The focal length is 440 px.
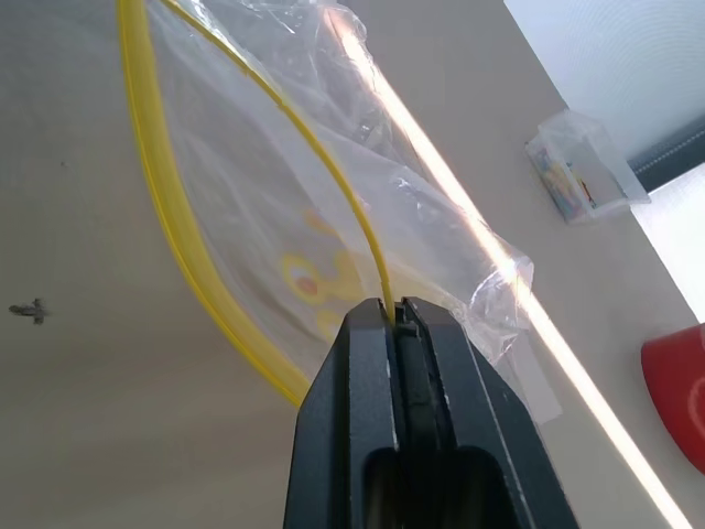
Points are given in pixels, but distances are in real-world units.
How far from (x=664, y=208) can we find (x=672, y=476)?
582 mm

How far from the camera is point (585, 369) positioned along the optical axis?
300 mm

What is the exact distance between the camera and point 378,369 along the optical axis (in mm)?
67

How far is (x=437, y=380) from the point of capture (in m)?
0.066

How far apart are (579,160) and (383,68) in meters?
0.208

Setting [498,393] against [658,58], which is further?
[658,58]

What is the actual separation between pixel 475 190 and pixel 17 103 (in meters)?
0.281

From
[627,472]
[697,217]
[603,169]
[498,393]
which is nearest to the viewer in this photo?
[498,393]

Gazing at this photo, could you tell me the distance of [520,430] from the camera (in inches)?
2.39

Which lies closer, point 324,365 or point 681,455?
point 324,365

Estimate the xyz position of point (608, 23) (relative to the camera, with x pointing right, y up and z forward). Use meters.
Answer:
(0.460, 0.430, 0.748)

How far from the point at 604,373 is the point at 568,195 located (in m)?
0.161

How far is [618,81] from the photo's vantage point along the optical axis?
29.78 inches

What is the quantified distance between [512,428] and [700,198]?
0.843 meters

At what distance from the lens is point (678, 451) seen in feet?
1.054

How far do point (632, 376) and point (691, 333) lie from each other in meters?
0.062

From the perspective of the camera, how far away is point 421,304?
3.40 inches

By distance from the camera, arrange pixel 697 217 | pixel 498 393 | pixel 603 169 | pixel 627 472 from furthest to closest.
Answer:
pixel 697 217 → pixel 603 169 → pixel 627 472 → pixel 498 393

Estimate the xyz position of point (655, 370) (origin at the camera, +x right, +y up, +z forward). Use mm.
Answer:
(246, -82, 340)

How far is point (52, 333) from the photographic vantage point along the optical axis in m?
0.127

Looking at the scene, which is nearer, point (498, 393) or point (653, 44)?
point (498, 393)

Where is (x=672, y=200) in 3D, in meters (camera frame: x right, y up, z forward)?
(0.547, 0.114, 0.717)

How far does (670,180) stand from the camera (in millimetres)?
718
